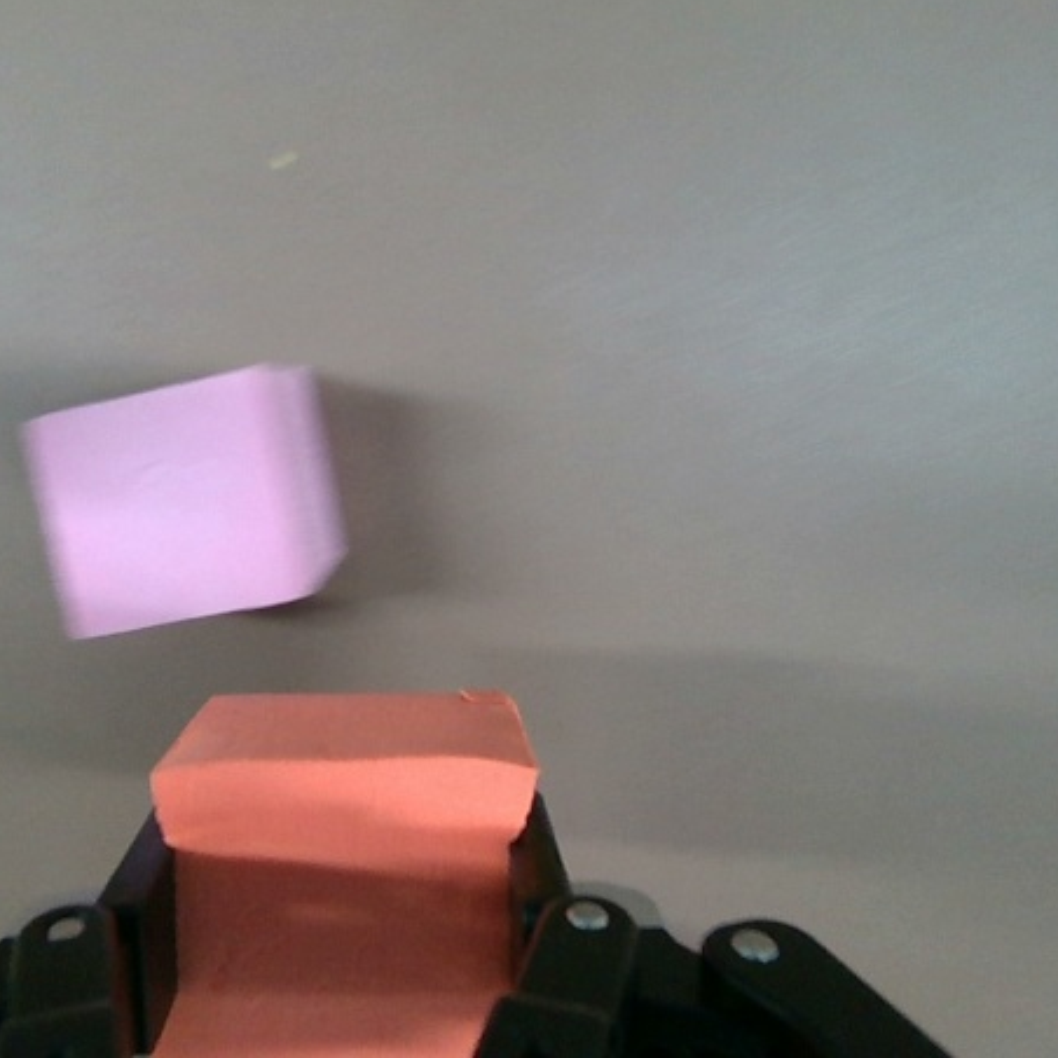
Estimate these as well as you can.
(1) width check, the pink block located at (x=186, y=499) vs 8 cm: is it wider
Reply YES or NO.
Solution: NO
(2) What is the distance between the camera and the orange block located at (x=342, y=839)? Tell me briefly.
Solution: It's about 12.8 cm away.
(3) How far into the scene is the pink block located at (x=186, y=499), counting from the camera? Tell me briefly.
Solution: Roughly 22.8 cm.
(4) What is the direct line distance between the pink block located at (x=186, y=499) and the orange block located at (x=342, y=839)? Tell me briefly.
Solution: Roughly 12.0 cm in a straight line.
